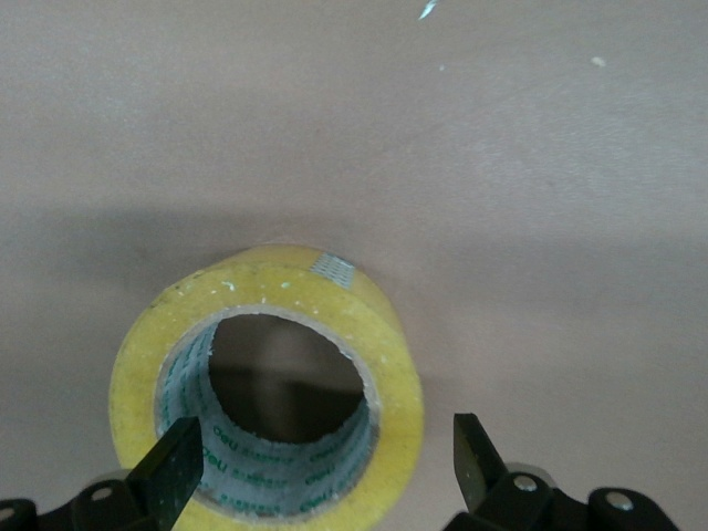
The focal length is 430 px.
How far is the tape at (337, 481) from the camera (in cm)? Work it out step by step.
True size ~ 10.7 cm
Opposite edges: (111, 388), (419, 388)
Apparent size = 419 - 111 = 308 px
Distance from the camera = focal length * true size / apparent size = 430 * 10.7 / 308 = 14.9 cm
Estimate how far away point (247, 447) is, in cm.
18.3
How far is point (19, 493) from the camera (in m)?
0.19
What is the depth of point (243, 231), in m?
0.17
